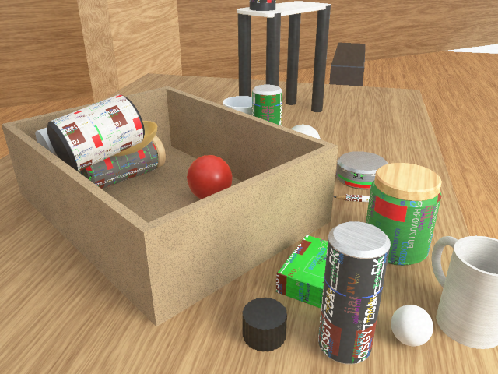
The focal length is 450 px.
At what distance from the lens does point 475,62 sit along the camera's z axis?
417.8cm

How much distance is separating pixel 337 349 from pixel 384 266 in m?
0.10

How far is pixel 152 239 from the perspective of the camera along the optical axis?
43.1 centimetres

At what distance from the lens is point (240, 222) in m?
0.52

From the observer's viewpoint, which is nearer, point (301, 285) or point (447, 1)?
point (301, 285)

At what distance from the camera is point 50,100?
3160 mm

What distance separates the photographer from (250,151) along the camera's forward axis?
72.2 cm

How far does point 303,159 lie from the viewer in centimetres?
56.4

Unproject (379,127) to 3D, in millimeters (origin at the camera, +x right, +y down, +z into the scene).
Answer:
(289, -132, 998)

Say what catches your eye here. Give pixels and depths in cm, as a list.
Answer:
- ball (412,325): 43.4 cm
- cap (264,324): 44.0 cm

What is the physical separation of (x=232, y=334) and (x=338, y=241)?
6.52 inches

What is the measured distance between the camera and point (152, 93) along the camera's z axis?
0.83m

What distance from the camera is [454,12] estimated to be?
4477 mm

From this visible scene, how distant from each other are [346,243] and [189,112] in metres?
0.51

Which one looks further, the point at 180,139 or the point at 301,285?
the point at 180,139

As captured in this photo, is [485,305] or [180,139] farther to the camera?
[180,139]

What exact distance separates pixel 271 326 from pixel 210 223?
12.3 centimetres

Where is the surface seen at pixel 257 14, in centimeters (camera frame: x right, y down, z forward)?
(1.6, -33.9, 88.4)
